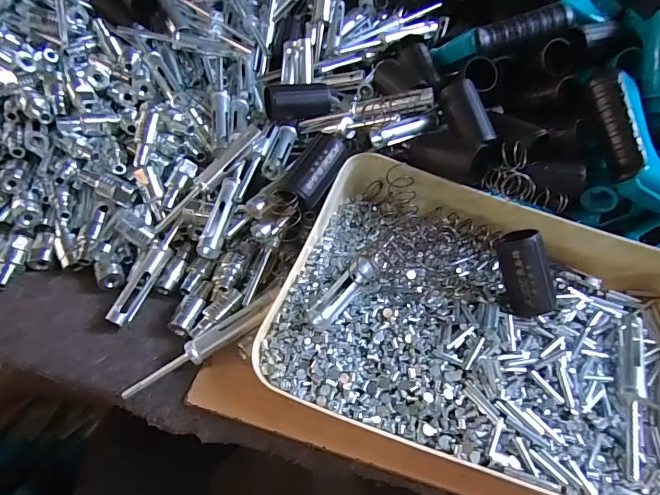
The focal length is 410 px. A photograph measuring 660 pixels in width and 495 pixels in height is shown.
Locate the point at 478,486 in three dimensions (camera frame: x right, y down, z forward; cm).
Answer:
(10.2, 16.5, 28.3)

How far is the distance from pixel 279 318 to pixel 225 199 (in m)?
0.12

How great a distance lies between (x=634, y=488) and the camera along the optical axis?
0.860 ft

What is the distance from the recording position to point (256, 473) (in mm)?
783

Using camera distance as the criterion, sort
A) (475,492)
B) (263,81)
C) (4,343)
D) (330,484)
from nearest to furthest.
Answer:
1. (475,492)
2. (4,343)
3. (263,81)
4. (330,484)

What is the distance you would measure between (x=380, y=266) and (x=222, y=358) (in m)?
0.15

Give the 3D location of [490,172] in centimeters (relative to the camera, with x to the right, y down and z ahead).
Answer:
(13.8, -6.4, 35.3)

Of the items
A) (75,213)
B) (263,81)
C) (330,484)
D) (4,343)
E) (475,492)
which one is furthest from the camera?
(330,484)

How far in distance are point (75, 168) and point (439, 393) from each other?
0.38m

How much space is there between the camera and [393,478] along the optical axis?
0.972ft

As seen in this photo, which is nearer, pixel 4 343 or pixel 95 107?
pixel 4 343

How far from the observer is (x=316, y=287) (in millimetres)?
322

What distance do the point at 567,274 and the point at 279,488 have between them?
0.66m

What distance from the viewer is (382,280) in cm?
33.8

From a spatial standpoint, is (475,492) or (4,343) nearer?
(475,492)

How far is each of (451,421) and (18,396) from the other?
2.994ft

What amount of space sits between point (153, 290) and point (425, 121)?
0.29 meters

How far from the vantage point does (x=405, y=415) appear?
0.896ft

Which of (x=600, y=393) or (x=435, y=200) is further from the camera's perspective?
(x=435, y=200)

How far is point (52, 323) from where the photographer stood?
1.161ft

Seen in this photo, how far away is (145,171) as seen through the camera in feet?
1.26

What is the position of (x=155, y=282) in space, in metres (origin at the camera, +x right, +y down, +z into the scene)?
(-0.153, 0.031, 0.362)

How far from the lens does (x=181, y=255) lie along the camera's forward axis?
38.3 cm
